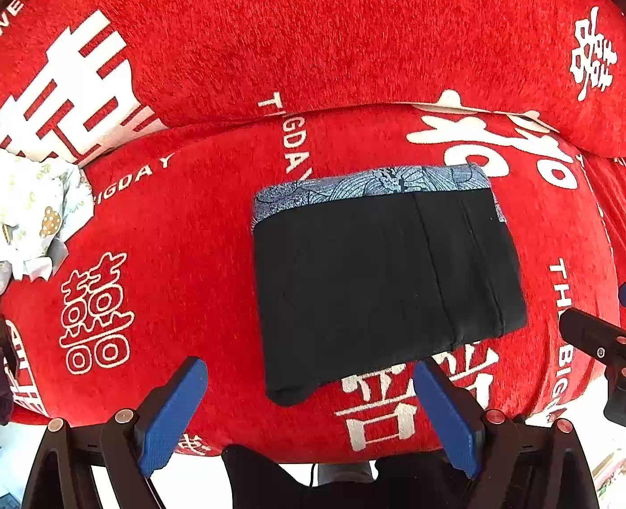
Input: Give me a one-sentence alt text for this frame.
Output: A folded black garment with a patterned blue-grey band lies on a red fabric surface printed with white characters.
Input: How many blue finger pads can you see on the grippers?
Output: Two
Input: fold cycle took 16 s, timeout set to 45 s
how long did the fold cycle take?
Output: 16 s
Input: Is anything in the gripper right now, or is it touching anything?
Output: Doesn't look like it's holding anything
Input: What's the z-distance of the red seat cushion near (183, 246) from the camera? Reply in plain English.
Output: Roughly 32.1 centimeters from the viewpoint.
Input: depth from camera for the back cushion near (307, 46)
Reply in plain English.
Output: It's about 24.5 centimeters away.
